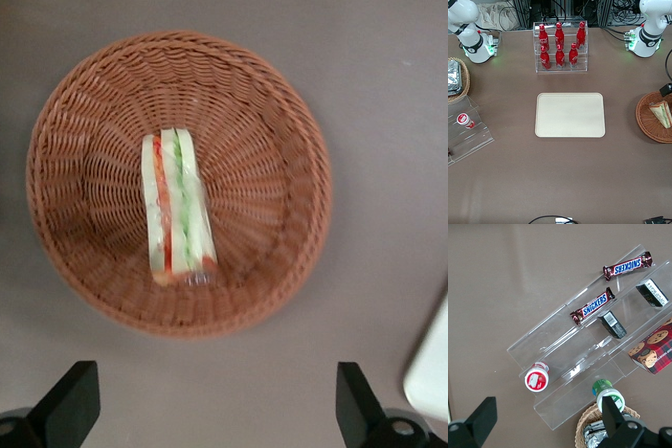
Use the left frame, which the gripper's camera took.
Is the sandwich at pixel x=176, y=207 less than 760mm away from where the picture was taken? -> yes
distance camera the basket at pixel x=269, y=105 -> ~378mm
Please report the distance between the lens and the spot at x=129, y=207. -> ~438mm
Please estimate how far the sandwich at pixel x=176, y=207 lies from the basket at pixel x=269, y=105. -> ~128mm
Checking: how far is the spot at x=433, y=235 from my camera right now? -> ~419mm
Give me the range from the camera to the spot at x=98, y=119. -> ~423mm
